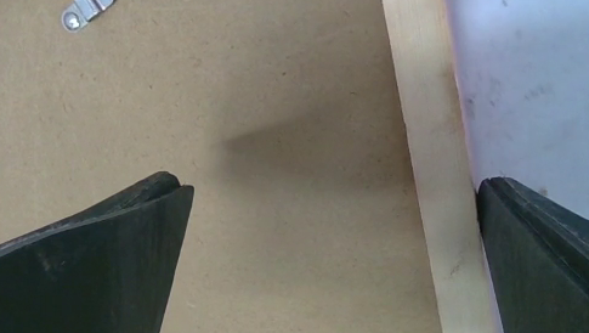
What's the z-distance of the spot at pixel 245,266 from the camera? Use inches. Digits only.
7
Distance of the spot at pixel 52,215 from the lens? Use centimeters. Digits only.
21
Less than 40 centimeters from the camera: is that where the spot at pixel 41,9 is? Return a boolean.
True
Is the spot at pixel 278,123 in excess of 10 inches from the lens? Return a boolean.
False
